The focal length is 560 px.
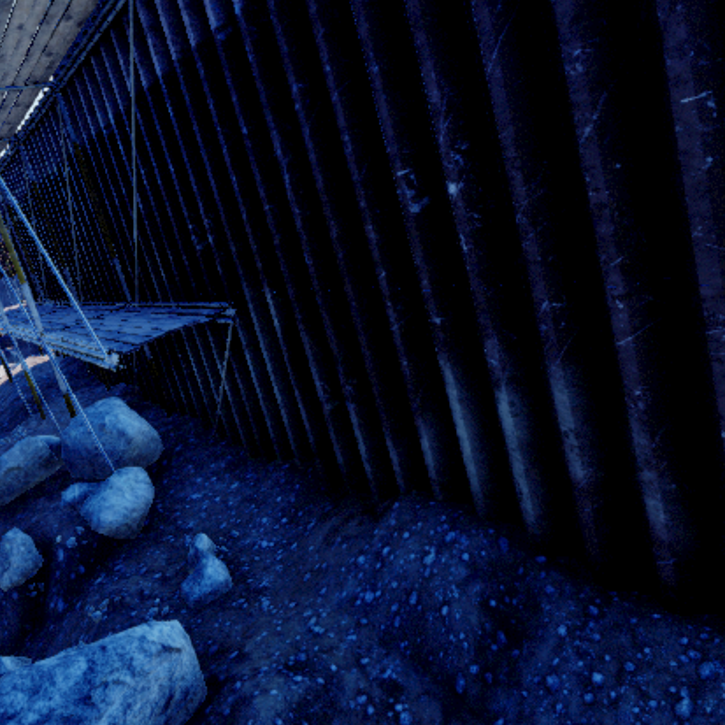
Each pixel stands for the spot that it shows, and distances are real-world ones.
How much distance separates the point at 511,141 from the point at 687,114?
99 centimetres

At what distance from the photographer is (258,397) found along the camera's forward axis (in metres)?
7.61

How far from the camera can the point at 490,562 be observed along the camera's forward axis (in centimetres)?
479

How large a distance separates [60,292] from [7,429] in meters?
3.68

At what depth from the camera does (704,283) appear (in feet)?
9.66

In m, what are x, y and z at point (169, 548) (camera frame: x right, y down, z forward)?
(-2.38, 2.22, 7.17)

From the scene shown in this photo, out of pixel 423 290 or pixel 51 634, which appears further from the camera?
pixel 51 634

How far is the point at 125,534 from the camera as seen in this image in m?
7.47

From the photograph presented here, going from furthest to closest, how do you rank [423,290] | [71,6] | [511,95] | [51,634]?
1. [51,634]
2. [71,6]
3. [423,290]
4. [511,95]

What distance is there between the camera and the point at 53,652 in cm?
662

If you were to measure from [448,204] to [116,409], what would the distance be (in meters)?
6.94

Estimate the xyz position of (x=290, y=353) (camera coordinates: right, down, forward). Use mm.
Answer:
(-847, -134, 6549)

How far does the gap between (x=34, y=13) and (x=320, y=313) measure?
4.99 m

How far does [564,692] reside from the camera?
3958 mm

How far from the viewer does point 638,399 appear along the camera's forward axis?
352 centimetres

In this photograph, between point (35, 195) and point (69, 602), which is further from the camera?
point (35, 195)

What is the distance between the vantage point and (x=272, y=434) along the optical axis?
7720 mm

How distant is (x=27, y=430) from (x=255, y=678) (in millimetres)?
10301

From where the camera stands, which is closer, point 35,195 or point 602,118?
point 602,118

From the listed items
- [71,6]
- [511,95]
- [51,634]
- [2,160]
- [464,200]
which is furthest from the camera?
[2,160]

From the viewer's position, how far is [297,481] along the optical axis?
7306 millimetres

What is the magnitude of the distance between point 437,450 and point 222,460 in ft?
14.7

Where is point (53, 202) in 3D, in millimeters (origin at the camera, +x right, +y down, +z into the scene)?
(-6987, -3626, 12073)
